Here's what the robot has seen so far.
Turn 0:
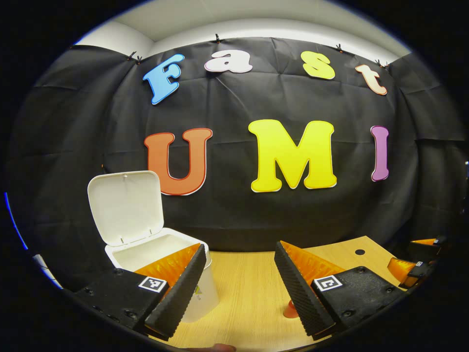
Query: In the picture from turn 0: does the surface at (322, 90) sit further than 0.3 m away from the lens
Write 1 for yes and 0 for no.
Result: 1
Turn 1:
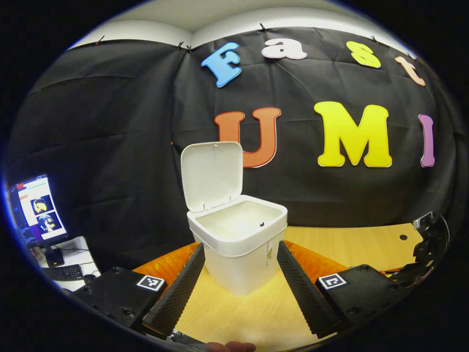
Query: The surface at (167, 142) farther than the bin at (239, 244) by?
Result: 0.525 m
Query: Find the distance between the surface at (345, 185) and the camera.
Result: 0.502 m
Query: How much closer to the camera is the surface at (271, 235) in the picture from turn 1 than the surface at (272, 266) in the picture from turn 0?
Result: 0.203 m
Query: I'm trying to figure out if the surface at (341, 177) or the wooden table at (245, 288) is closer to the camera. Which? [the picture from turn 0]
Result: the wooden table at (245, 288)
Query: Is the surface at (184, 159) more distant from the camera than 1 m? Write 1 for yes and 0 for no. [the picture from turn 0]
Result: 0
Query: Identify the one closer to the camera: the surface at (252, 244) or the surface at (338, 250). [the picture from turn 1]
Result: the surface at (252, 244)
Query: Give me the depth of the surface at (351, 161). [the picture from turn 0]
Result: 0.488 m
